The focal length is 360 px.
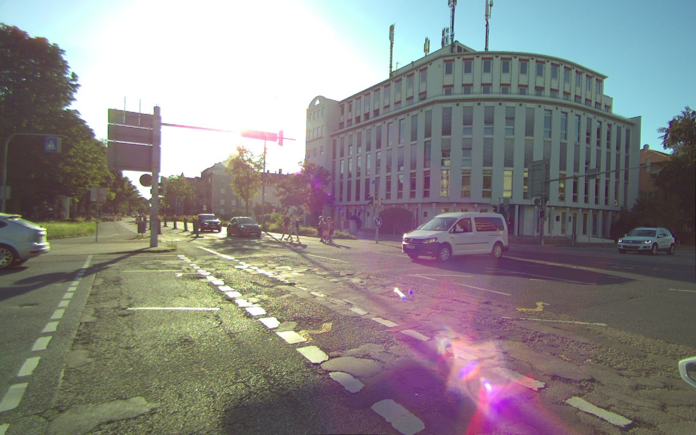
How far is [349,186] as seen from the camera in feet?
188

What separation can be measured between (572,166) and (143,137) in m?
46.4

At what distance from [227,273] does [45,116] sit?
33.9 metres

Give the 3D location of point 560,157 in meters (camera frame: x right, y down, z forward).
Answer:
(25.51, -7.31, 43.32)

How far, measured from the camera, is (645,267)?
11.7m

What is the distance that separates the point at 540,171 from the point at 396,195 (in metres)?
21.2

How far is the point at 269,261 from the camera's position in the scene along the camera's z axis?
11.1 m

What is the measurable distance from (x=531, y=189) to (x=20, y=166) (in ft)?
139

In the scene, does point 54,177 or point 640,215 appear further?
point 640,215

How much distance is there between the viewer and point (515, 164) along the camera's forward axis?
138 ft

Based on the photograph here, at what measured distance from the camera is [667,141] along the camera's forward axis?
157ft

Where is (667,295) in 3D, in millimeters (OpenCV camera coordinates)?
(6318, 1438, 7124)

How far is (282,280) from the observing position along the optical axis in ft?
26.5

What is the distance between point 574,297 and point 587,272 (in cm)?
407

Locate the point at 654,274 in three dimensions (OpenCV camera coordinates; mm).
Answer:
(8669, 1479, 10189)

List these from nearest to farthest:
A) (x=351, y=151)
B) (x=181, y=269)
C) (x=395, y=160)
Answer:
(x=181, y=269) < (x=395, y=160) < (x=351, y=151)

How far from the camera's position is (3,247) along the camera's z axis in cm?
924

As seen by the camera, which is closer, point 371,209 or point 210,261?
point 210,261

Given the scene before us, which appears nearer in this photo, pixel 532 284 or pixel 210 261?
pixel 532 284

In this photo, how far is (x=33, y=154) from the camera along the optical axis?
2966 cm

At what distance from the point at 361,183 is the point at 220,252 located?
42372 mm

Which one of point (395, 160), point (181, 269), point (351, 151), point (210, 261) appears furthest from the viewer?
point (351, 151)

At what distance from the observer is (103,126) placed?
15998 mm
